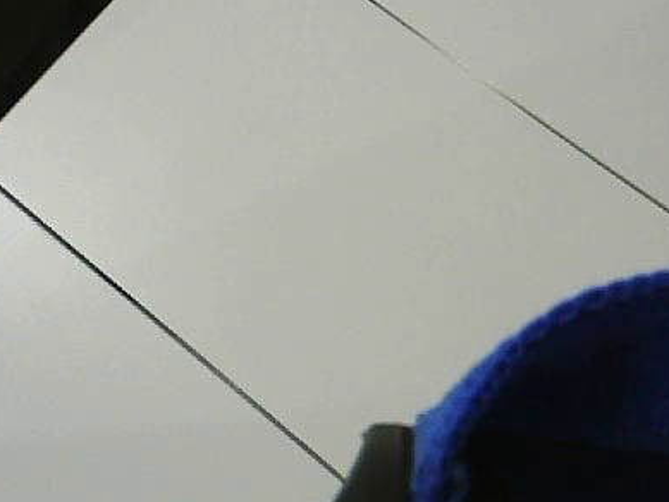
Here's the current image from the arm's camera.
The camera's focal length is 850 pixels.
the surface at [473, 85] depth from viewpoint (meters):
0.849
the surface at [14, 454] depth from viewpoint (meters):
0.848
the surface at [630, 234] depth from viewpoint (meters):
0.794
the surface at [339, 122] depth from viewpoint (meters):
0.864
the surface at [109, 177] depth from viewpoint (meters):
0.893
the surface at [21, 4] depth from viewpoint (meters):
2.538
